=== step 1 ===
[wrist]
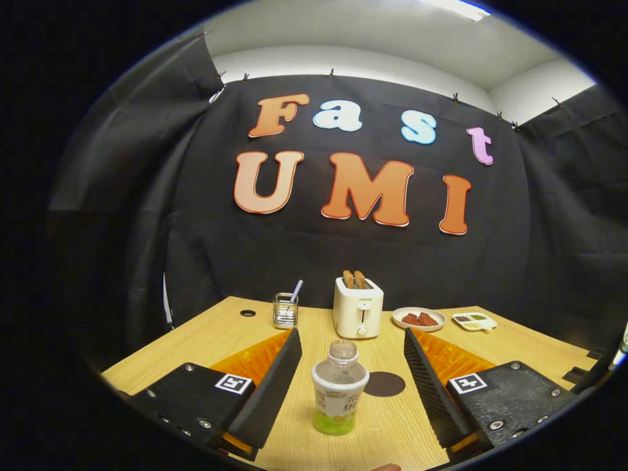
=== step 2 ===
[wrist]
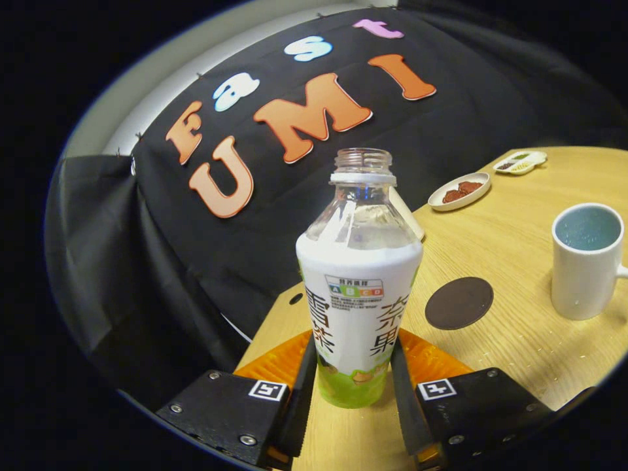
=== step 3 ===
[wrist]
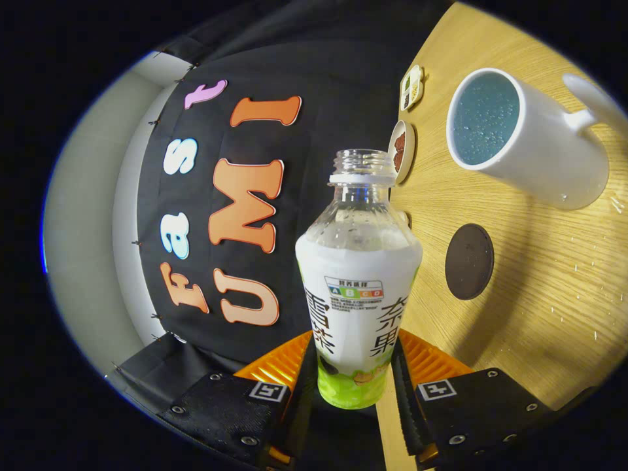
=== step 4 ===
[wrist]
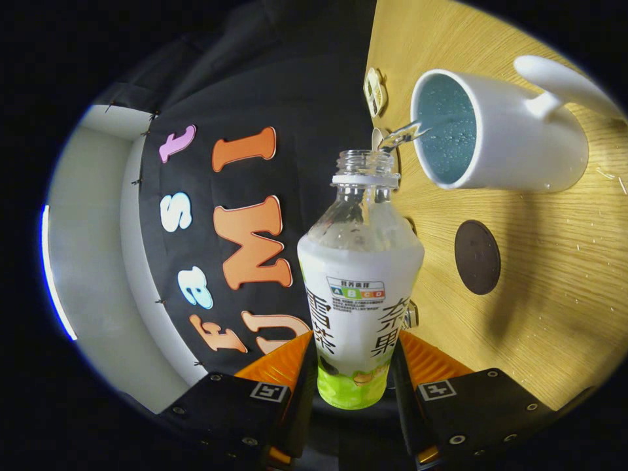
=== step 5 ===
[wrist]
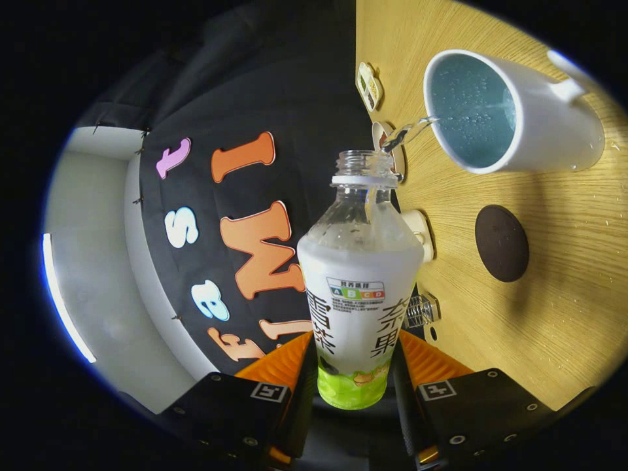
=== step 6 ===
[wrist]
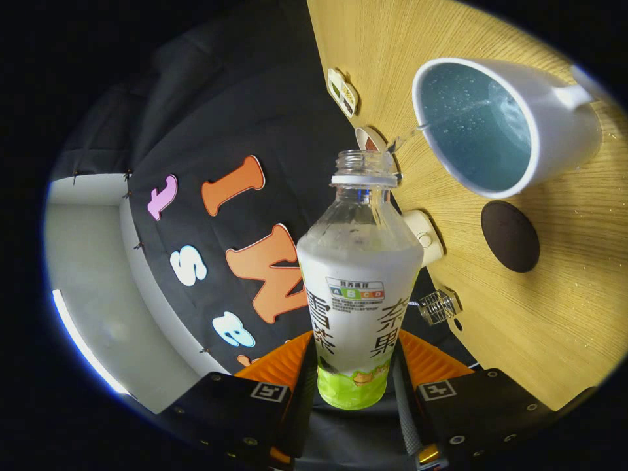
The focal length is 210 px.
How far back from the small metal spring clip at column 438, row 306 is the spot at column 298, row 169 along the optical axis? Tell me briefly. Around 219 millimetres, I think.
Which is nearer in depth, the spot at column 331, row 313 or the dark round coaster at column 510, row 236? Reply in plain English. The spot at column 331, row 313, by the look of it.
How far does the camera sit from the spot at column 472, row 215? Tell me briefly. 249 millimetres.
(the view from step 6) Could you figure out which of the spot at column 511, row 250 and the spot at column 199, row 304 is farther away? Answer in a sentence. The more distant is the spot at column 199, row 304.
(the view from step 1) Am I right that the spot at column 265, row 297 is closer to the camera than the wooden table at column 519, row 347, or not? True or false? false
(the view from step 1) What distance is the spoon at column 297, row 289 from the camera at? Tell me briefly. Somewhere near 604 millimetres.
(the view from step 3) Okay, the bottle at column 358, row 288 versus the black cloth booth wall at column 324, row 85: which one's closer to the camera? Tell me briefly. the bottle
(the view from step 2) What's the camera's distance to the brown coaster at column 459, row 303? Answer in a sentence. I'd estimate 203 millimetres.
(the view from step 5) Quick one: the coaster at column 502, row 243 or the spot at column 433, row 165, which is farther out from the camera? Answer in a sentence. It would be the spot at column 433, row 165.
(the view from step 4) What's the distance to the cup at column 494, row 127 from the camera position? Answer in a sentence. The cup at column 494, row 127 sits about 53 millimetres away.
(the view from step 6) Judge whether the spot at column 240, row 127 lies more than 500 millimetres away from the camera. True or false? true
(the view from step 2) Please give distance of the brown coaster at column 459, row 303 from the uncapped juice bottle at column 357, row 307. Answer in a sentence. They're about 206 millimetres apart.
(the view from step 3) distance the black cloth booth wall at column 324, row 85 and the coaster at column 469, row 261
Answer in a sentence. I get 795 millimetres.
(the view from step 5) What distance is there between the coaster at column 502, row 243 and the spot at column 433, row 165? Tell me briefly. Roughly 208 millimetres in a straight line.
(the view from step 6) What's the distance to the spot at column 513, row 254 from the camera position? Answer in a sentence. I'd say 182 millimetres.
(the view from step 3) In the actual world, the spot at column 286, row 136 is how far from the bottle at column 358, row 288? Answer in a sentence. I get 707 millimetres.
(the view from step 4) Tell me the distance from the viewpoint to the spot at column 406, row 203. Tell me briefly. Roughly 458 millimetres from the viewpoint.
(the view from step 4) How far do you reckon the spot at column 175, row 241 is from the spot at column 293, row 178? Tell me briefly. Looks like 638 millimetres.
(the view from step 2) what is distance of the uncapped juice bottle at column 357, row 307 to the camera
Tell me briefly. Looks like 81 millimetres.
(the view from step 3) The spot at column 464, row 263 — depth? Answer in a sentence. I'd say 217 millimetres.
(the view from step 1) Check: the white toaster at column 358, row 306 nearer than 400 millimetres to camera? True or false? false
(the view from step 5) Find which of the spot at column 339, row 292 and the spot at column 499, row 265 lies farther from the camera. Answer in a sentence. The spot at column 499, row 265 is the farther one.
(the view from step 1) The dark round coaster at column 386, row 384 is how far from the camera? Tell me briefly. Close to 275 millimetres.
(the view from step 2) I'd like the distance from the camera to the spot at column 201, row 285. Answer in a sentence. It's 828 millimetres away.
